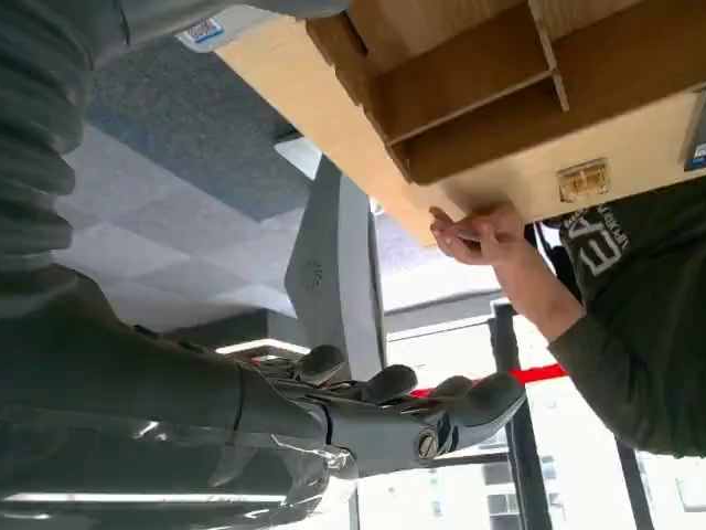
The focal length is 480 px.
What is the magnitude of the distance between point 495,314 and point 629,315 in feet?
10.282

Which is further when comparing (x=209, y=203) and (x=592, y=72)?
(x=209, y=203)

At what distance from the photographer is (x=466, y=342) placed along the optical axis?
388.0 cm

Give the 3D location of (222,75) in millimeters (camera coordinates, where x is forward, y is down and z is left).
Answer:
(1450, -560, 383)

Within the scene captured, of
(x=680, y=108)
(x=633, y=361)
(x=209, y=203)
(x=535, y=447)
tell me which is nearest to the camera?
(x=680, y=108)

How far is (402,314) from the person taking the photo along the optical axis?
4044mm

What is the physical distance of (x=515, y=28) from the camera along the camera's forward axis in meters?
0.251

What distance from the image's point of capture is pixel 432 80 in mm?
273

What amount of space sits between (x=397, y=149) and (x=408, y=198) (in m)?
0.314

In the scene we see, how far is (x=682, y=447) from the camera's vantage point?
27.81 inches

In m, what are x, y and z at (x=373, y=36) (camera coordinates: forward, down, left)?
(0.282, -0.135, -0.013)

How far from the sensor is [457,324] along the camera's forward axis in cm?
385.9

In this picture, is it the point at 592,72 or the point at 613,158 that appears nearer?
the point at 592,72

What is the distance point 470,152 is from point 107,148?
178.1cm

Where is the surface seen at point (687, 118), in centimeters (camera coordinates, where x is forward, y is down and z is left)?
(47.1, -15.4, -35.2)

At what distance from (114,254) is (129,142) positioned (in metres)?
1.021

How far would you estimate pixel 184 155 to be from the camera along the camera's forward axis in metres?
1.806

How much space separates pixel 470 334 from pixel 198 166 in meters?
2.723

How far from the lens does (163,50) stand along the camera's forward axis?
1353 mm

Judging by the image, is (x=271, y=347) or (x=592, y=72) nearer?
(x=592, y=72)

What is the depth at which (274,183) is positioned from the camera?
2014 mm

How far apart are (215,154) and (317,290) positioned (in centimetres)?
71.0

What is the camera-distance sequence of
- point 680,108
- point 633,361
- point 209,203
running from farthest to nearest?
point 209,203 → point 633,361 → point 680,108
